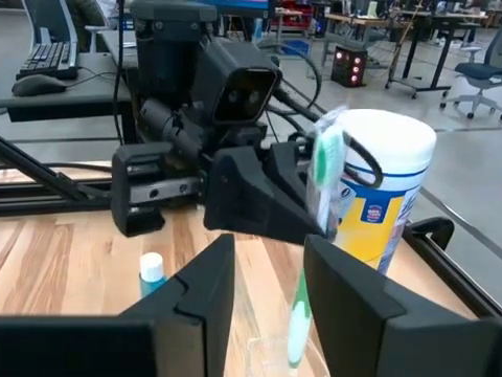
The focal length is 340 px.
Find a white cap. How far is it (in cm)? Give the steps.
Pixel: (150, 260)
Endpoints: (150, 252), (152, 281)
Span in the image = √((152 - 150)² + (281 - 252)²) = 29 px
Real span ≈ 2.9 cm
Depth = focal length · real span / span in the image = 340 · 2.9 / 29 = 34.0 cm
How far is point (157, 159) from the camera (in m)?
0.199
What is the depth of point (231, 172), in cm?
21.3
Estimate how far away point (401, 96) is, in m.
4.483
